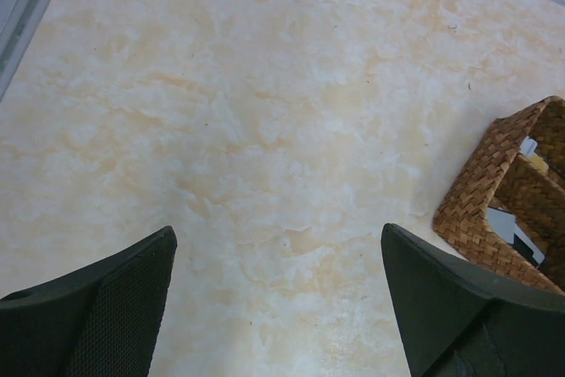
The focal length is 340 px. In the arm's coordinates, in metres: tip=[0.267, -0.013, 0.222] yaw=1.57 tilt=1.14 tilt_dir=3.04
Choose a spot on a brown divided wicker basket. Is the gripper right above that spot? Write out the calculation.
Brown divided wicker basket: pixel (555, 200)
Spot straight below the gripper: (237, 258)
Offset right in the image ≈ 0.337 m
Offset up in the image ≈ 0.060 m
Image right, in the arm's axes = (cos(yaw), sin(yaw)) = (cos(1.57), sin(1.57)) = (0.001, 1.000)
Image up, in the arm's axes = (-sin(yaw), cos(yaw)) = (-1.000, 0.001)
Move = offset right × image right + offset up × image up = 0.337 × (0.001, 1.000) + 0.060 × (-1.000, 0.001) = (-0.060, 0.337) m
Target = tip + move = (0.267, -0.013) + (-0.060, 0.337) = (0.207, 0.324) m
Distance to move = √((-0.060)² + 0.337²) = 0.342 m
Lined up (within 0.02 m)? 0.342 ≥ 0.02, so no
